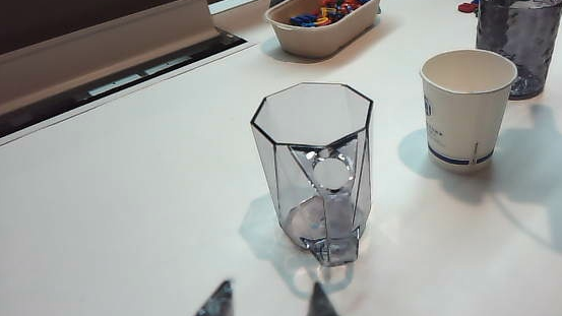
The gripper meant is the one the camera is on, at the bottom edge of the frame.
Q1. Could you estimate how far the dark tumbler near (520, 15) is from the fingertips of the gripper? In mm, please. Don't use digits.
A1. four hundred six millimetres

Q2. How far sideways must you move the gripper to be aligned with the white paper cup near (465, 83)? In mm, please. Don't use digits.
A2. right by one hundred thirty-six millimetres

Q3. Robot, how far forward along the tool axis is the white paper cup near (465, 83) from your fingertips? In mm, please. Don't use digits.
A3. two hundred ninety-nine millimetres

